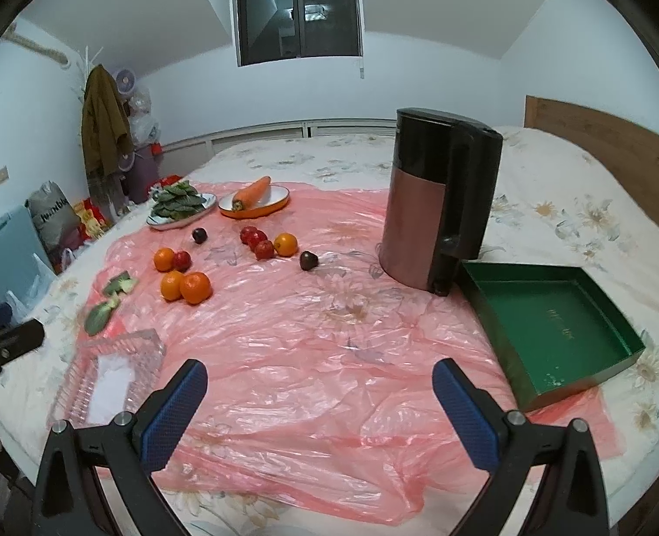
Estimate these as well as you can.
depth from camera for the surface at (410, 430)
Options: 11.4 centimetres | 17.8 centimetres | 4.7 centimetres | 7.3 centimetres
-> 17.8 centimetres
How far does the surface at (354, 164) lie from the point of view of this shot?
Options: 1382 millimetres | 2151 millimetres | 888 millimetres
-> 888 millimetres
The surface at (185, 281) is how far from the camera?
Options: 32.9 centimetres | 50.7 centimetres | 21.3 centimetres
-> 32.9 centimetres
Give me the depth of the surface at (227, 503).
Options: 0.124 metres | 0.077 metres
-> 0.124 metres
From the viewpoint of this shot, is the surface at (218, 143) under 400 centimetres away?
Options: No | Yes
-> Yes
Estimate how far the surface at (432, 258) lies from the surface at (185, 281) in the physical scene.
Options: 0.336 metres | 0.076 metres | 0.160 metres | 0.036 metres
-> 0.336 metres
